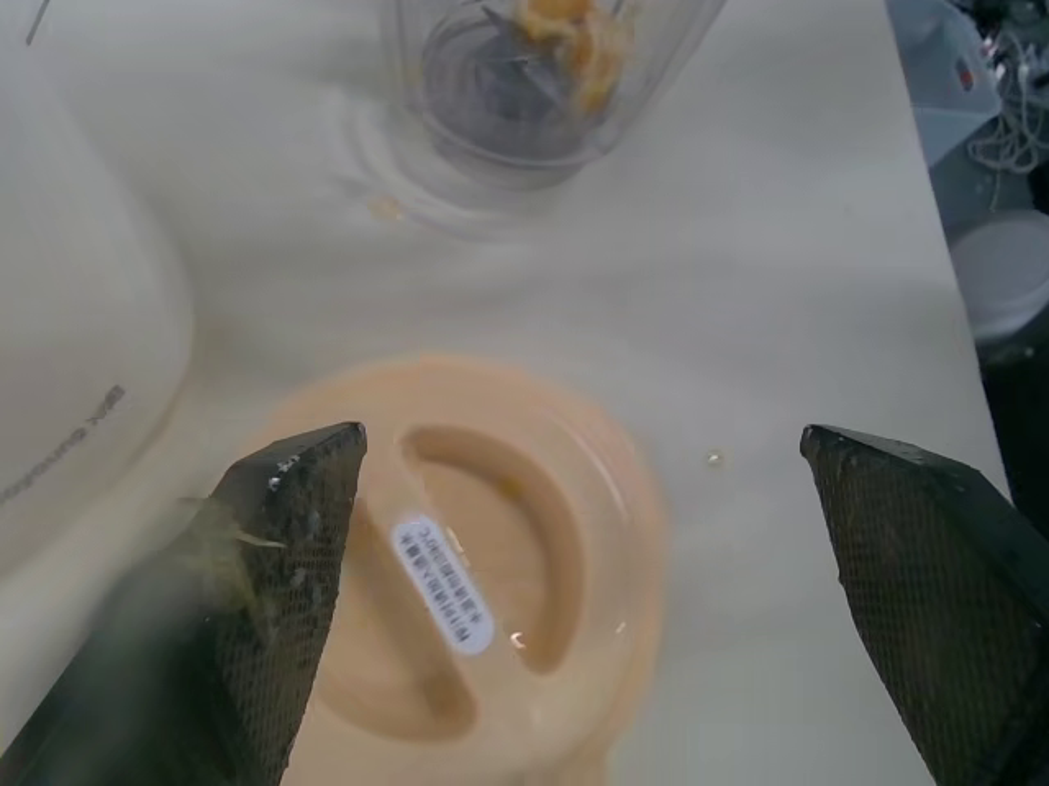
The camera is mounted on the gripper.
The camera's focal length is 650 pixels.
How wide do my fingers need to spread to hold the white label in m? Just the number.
0.011
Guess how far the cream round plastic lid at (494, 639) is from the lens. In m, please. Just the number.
0.150
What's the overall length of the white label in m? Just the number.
0.035
